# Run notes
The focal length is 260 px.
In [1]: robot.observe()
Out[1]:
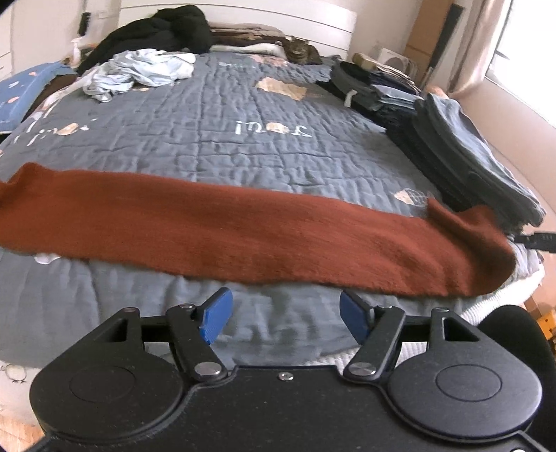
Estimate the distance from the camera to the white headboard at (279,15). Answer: 1.378 meters
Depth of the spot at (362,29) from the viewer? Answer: 1.554 meters
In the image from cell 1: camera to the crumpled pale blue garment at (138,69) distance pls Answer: 0.673 meters
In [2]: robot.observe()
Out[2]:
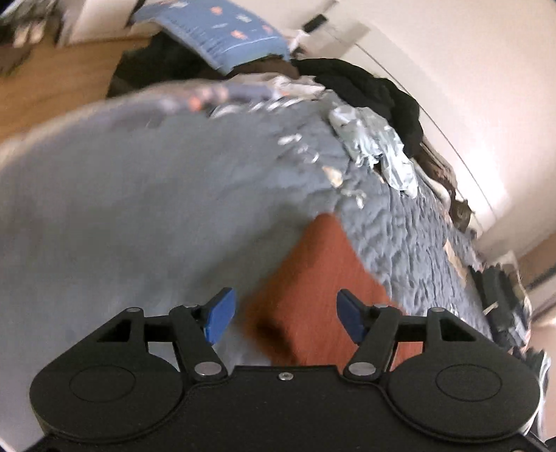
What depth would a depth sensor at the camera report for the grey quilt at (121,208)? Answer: 0.175 meters
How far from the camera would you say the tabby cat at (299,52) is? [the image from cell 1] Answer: 1.350 meters
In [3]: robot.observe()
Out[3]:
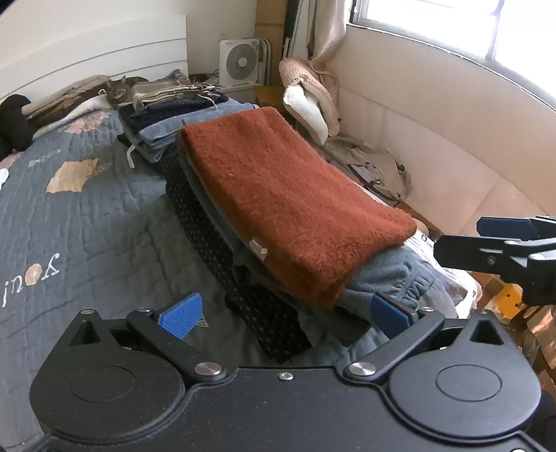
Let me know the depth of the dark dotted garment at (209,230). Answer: 0.446 meters
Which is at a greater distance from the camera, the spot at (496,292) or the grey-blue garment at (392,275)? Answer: the spot at (496,292)
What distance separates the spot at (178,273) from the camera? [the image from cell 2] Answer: 0.181 meters
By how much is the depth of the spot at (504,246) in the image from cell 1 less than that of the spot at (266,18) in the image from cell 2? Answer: 1.089 meters
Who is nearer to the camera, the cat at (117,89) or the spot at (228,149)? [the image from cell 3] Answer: the spot at (228,149)
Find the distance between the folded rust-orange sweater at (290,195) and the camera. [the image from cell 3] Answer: 0.344 meters
